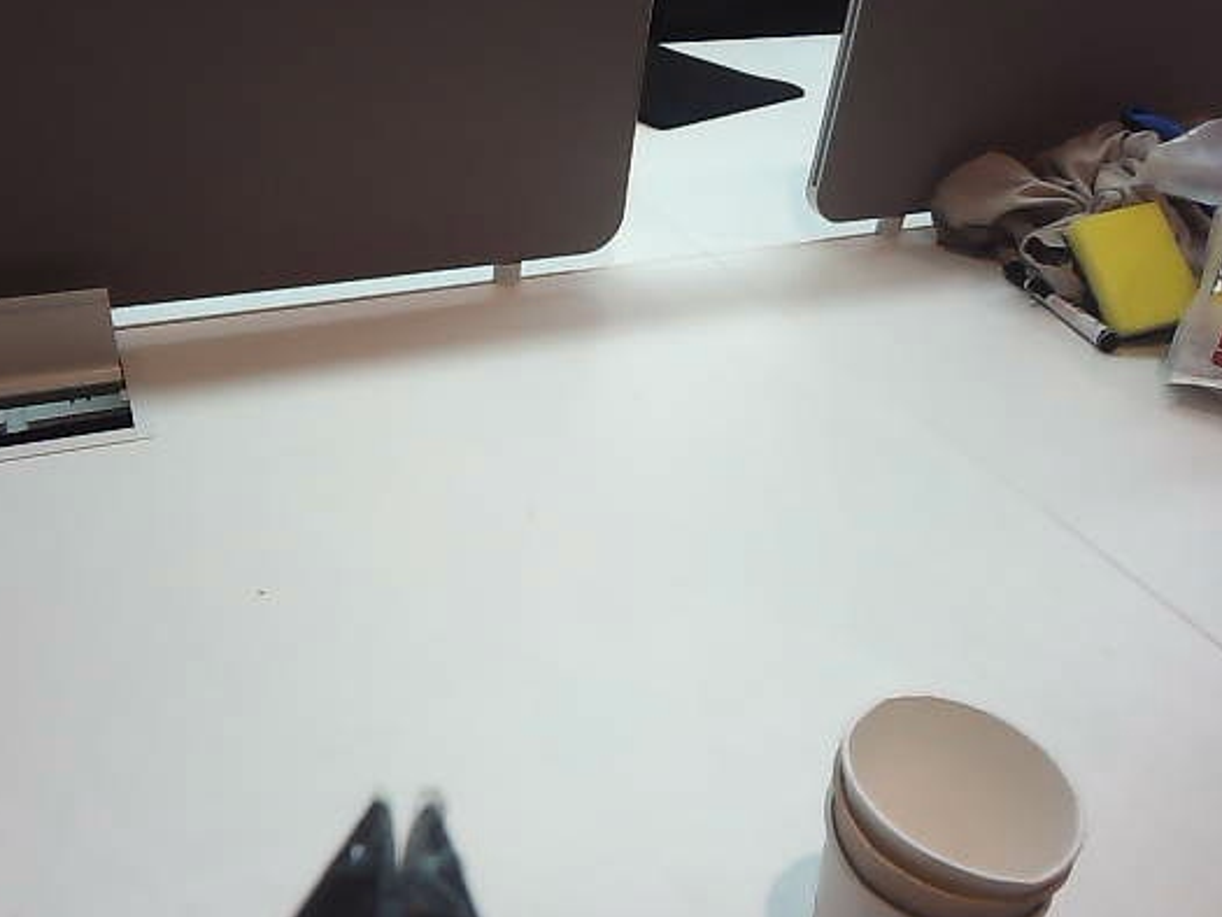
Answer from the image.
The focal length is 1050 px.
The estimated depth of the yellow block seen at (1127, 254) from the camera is 85 cm.
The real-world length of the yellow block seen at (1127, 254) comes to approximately 10 cm.
